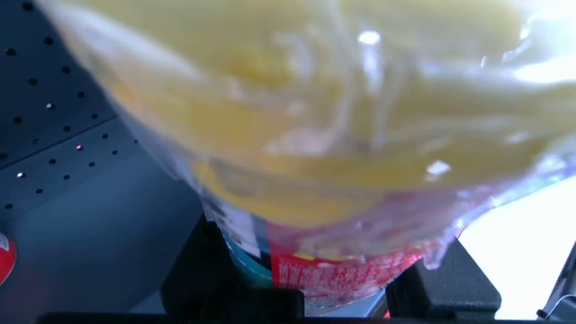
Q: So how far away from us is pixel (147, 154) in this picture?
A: 33 centimeters.
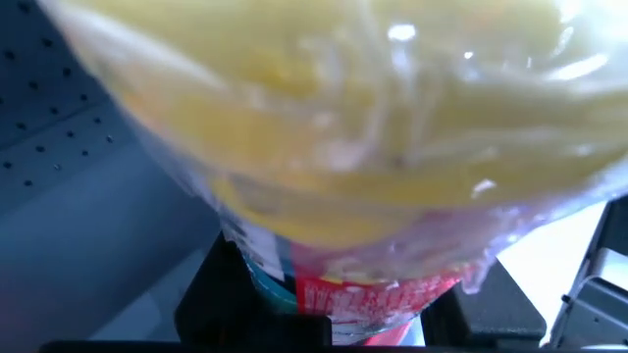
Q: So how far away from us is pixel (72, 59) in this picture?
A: 25 centimeters.
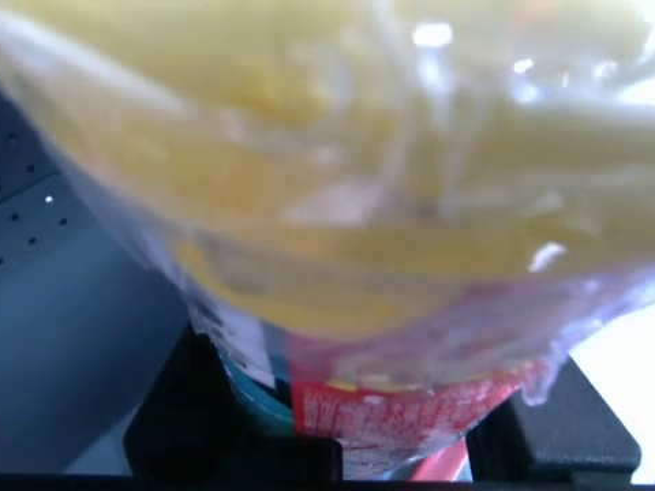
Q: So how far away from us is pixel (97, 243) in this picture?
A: 34 centimeters.
